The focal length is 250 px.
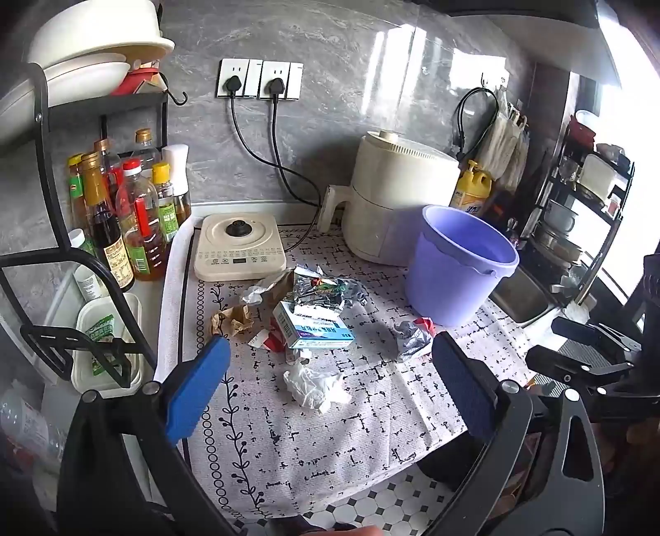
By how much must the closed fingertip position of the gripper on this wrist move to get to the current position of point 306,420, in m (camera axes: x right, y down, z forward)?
(-0.028, 0.152, 0.132)

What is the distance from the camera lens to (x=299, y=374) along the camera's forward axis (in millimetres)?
294

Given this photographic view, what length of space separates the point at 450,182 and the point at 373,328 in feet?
1.034

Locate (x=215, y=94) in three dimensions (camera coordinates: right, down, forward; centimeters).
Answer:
(-23.7, -35.3, 40.0)

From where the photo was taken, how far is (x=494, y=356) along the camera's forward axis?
37.5cm

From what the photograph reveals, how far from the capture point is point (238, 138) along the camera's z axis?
0.482 metres

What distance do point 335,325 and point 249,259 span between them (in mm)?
200

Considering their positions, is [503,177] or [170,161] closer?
[170,161]

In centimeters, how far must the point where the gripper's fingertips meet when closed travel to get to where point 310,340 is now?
18.1

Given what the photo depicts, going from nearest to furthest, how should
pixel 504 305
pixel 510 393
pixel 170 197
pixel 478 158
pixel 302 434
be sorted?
pixel 510 393
pixel 302 434
pixel 170 197
pixel 478 158
pixel 504 305

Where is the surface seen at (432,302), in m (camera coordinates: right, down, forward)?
(0.174, 0.064, 0.402)

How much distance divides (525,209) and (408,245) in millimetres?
611

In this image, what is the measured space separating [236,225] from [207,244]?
0.246 feet

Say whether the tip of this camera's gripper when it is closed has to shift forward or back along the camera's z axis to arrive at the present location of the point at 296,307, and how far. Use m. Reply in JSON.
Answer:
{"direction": "forward", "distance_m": 0.186}

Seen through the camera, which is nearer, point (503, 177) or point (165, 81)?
point (165, 81)

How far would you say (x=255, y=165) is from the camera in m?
0.534

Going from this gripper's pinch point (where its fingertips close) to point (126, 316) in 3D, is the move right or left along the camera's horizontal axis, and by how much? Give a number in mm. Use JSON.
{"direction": "left", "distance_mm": 196}

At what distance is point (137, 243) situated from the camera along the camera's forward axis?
1.105ft

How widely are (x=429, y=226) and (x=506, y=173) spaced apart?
0.624m

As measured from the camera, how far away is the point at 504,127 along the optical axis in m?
0.583

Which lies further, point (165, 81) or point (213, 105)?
point (213, 105)

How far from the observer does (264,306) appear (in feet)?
1.313

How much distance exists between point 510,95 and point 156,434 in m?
1.080

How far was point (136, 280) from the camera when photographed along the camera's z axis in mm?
378

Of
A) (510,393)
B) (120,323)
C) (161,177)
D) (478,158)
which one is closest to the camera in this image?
(510,393)

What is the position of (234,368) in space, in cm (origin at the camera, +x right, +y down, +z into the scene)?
(-12.6, 13.7, 30.0)

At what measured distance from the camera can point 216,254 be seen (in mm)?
440
